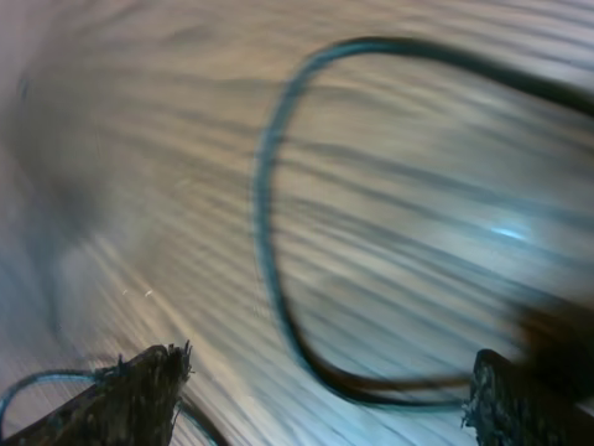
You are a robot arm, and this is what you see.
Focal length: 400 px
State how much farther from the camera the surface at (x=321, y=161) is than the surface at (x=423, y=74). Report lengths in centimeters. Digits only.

2.3

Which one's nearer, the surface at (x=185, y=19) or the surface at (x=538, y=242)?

surface at (x=538, y=242)

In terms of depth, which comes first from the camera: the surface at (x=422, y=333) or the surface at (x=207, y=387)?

surface at (x=422, y=333)

